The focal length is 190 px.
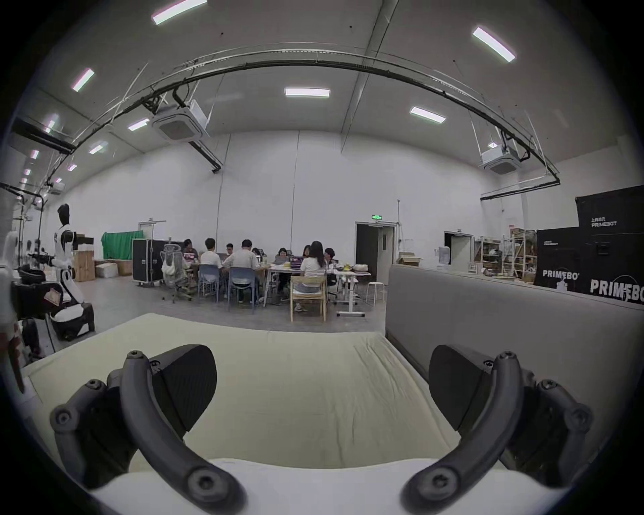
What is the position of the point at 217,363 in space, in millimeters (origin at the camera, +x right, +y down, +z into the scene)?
(-529, 536, 775)

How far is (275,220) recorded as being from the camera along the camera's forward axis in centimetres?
596.9

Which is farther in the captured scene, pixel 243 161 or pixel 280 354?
pixel 243 161

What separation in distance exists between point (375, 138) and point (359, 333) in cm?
726.3

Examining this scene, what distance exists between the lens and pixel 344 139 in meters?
5.353

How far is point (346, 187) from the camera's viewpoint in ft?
20.184

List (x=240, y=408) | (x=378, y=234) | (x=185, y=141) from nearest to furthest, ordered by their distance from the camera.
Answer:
(x=240, y=408), (x=185, y=141), (x=378, y=234)

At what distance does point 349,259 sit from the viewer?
622.0 cm

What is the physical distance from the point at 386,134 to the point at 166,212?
8735 millimetres

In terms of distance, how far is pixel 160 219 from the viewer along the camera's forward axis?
215.39 inches

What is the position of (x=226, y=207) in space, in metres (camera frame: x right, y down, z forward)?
(-3.235, -1.707, 5.800)

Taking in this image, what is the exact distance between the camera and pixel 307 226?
6072 mm

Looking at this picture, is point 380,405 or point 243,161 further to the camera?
point 243,161

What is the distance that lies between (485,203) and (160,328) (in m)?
11.214

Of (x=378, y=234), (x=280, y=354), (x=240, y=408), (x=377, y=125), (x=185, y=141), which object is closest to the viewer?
(x=240, y=408)

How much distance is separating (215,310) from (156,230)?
555.7 centimetres

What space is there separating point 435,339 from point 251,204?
6278 millimetres

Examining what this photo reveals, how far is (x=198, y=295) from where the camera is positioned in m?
3.506

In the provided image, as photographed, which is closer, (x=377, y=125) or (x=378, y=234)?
(x=377, y=125)

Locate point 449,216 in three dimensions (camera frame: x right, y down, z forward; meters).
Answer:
(5.210, -1.707, 6.567)

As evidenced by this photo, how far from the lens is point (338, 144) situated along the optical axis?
6.085 m

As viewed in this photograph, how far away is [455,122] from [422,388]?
24.205 ft

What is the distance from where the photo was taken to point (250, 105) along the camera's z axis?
4326mm
